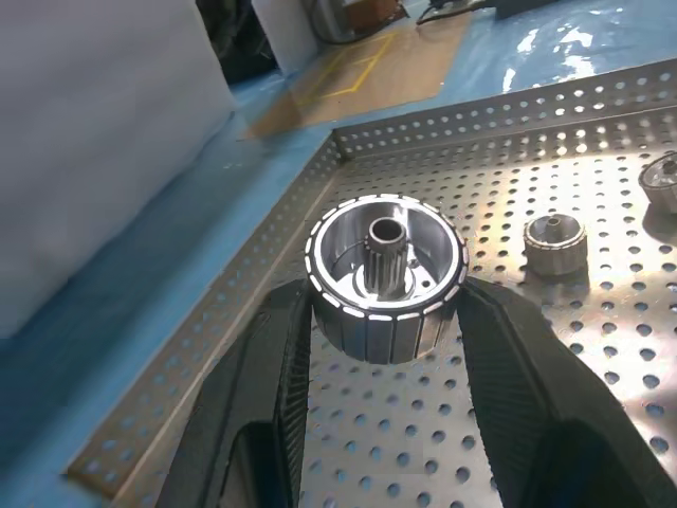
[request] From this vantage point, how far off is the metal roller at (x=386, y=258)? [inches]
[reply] 4
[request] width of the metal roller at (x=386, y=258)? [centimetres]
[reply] 4
